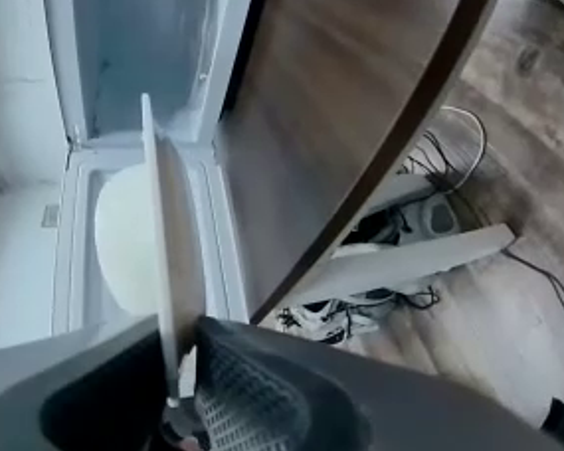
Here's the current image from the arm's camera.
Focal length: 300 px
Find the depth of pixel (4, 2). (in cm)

170.3 centimeters.

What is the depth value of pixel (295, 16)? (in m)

0.250 meters.

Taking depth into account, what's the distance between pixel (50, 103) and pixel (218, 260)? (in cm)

407.2 centimeters.

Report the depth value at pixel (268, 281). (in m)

0.358 meters.

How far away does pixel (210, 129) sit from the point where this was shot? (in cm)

43.7 centimeters.

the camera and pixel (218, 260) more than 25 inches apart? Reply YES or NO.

NO.

